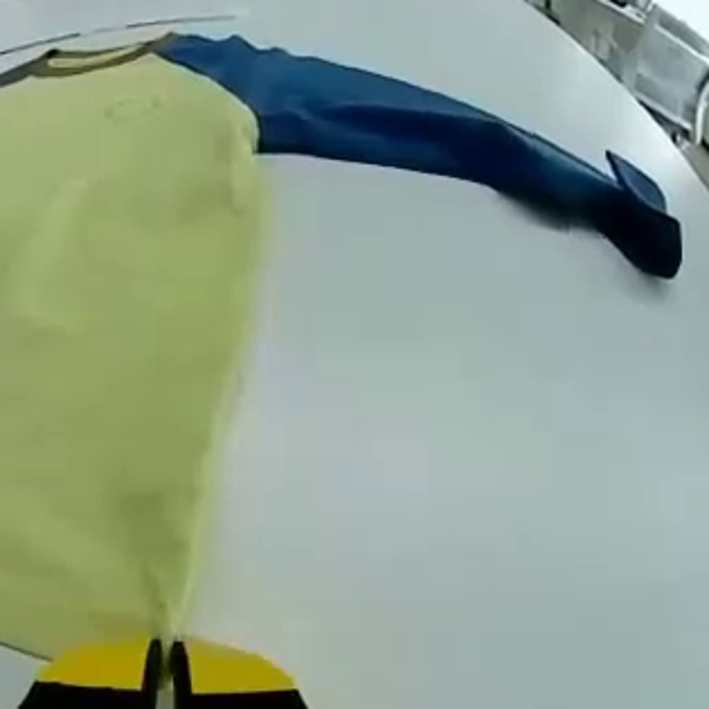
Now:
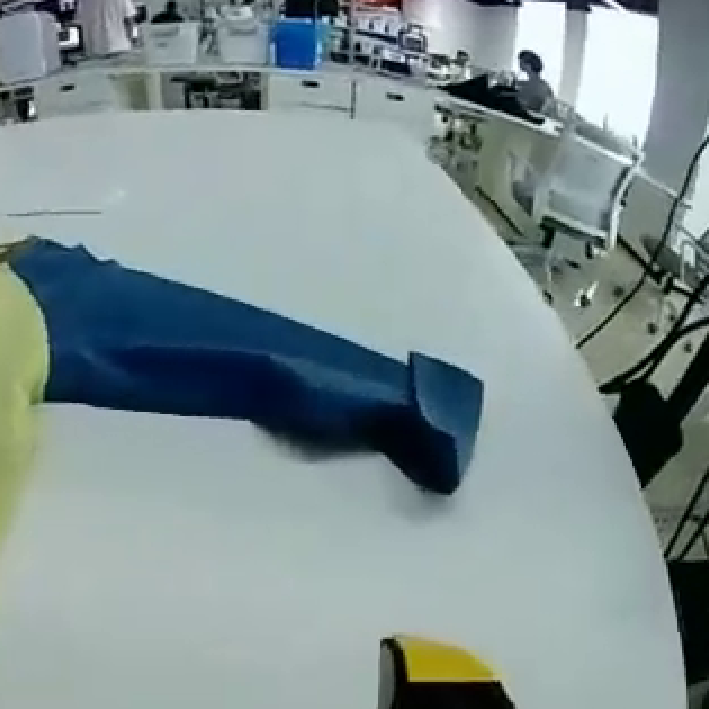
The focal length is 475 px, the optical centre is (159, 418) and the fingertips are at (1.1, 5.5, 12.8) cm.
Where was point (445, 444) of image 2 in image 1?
[671, 228]
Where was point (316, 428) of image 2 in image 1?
[553, 196]
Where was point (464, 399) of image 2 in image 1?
[662, 199]
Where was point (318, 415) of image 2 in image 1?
[555, 183]
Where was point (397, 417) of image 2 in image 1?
[620, 199]
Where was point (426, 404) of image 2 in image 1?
[640, 193]
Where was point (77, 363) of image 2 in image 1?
[288, 120]
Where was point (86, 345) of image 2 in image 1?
[295, 104]
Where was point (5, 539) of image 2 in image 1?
[262, 281]
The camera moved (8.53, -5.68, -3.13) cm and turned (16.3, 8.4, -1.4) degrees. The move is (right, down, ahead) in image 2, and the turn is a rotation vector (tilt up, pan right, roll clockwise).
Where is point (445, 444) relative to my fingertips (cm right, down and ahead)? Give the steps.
In image 1: (671, 228)
Lens distortion: too large to triangulate
Depth ≈ 19.9 cm
Right of the camera ≈ 13.8 cm
Down from the camera ≈ 1.3 cm
From the fingertips = (right, down, depth) − fingertips = (13.8, 1.3, 19.9) − (1.1, 5.5, 12.8) = (12.7, -4.2, 7.1) cm
If I closed now, would that point be between the fingertips? no
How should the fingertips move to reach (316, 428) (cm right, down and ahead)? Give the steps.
In image 1: (553, 196)
Lens distortion: too large to triangulate
Depth ≈ 23.3 cm
Right of the camera ≈ 8.0 cm
Down from the camera ≈ 0.5 cm
From the fingertips = (right, down, depth) − fingertips = (8.0, 0.5, 23.3) − (1.1, 5.5, 12.8) = (6.9, -5.0, 10.5) cm
If I closed now, would that point be between the fingertips? no
